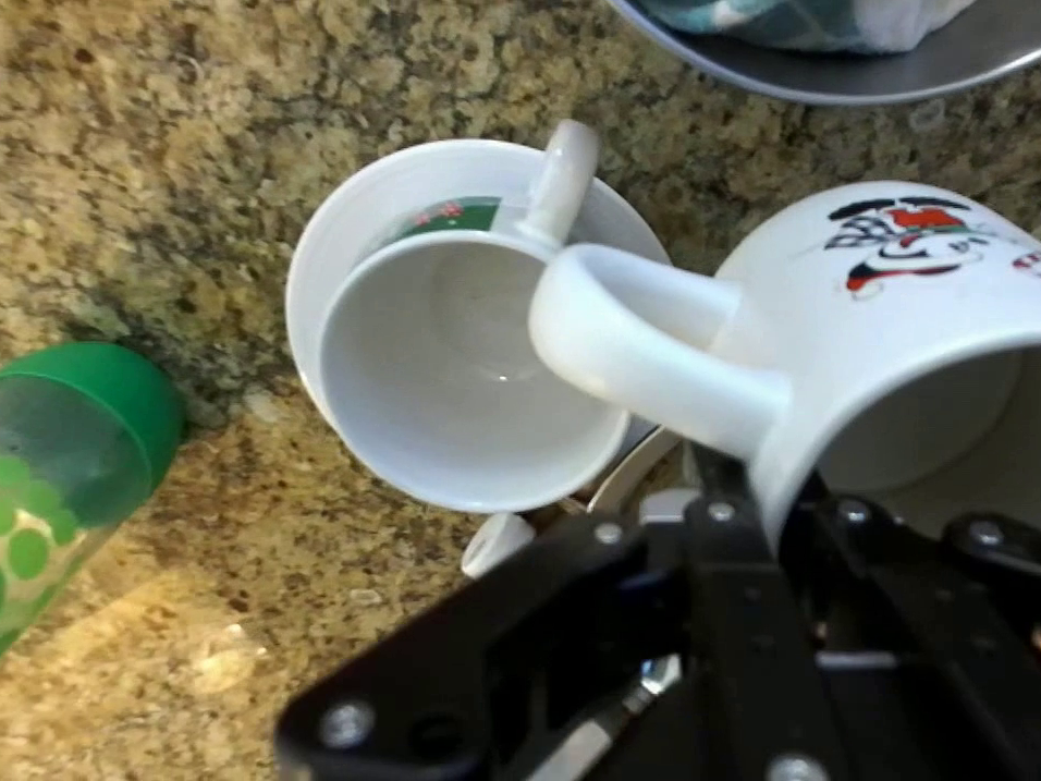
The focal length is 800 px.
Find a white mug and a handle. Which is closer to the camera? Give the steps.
White mug: at (898, 352), depth ≈ 12.9 cm
Handle: at (627, 314), depth ≈ 15.0 cm
Compare the depths: 12.9 < 15.0
Closer: white mug
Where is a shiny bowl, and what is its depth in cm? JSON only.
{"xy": [1009, 31], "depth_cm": 21.4}
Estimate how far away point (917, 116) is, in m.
0.324
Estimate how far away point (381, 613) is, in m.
0.469
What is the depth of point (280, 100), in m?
0.334
